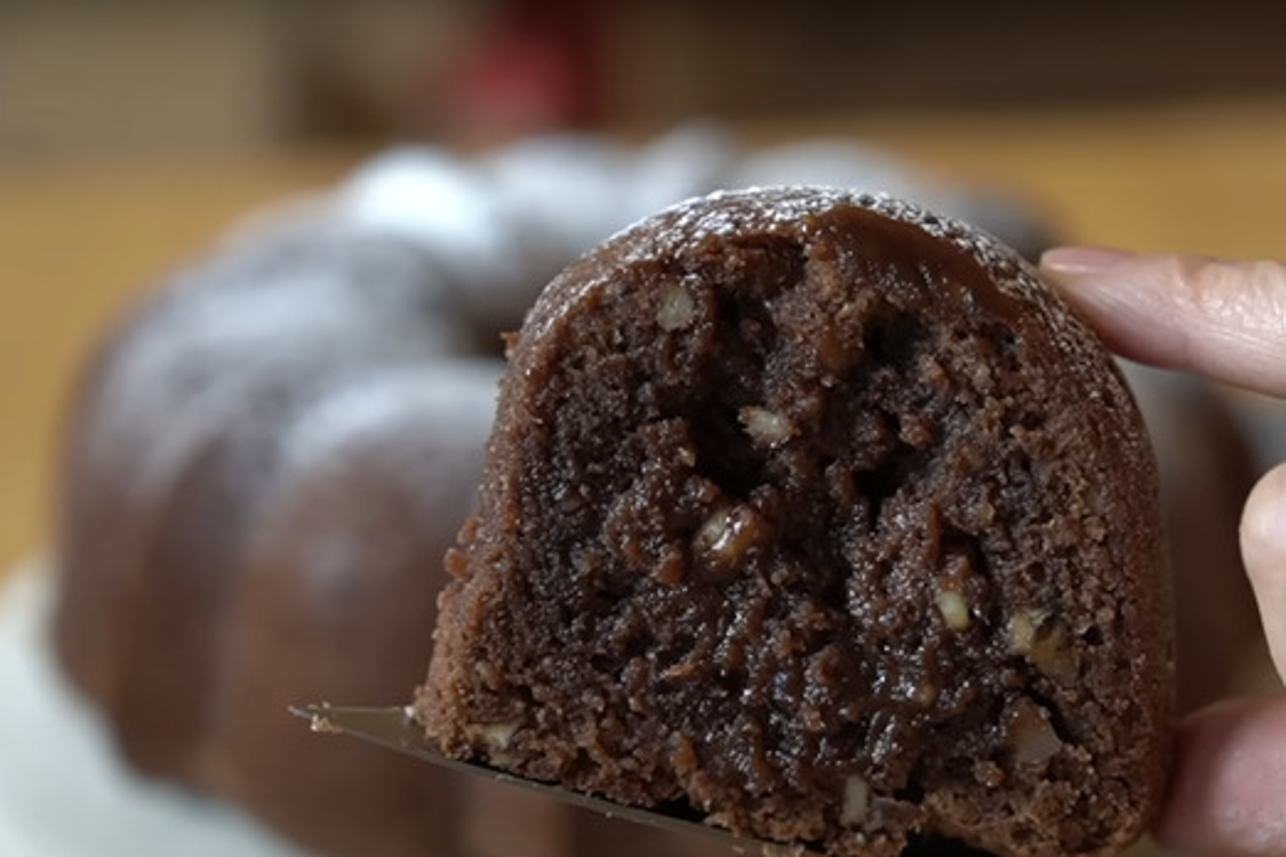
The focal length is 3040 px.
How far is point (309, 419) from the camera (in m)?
0.602
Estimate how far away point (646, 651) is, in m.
0.399
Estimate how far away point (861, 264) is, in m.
0.387
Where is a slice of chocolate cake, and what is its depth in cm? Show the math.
Position in the image: (816, 543)
Edge pixels: (498, 432), (1171, 661)
Size in pixels = √((1171 − 498)² + (661 − 432)²) = 711 px
Real size ≈ 9.3 cm
Depth = focal length × real size / size in pixels = 3040 × 9.3 / 711 = 39.8 cm
